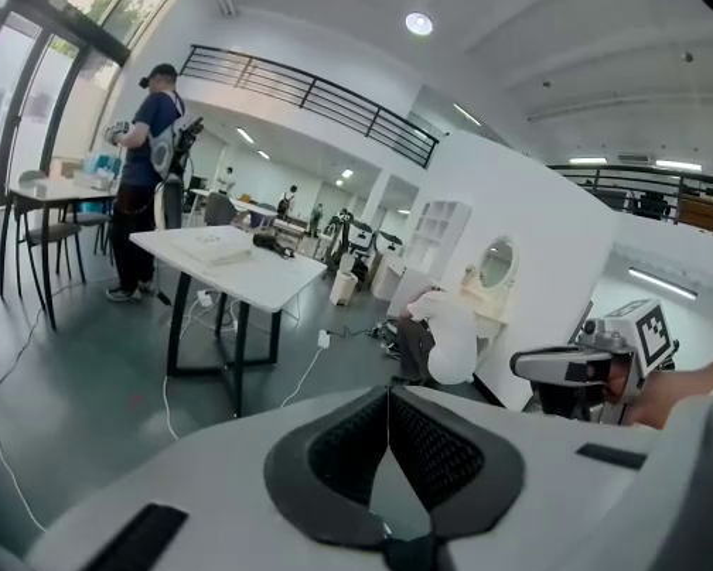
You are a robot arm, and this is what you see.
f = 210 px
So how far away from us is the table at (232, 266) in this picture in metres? 0.78m.
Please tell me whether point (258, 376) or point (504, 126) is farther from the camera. Point (504, 126).
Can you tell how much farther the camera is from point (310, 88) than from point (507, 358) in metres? 1.85m.
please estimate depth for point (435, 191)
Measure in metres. 3.87m.
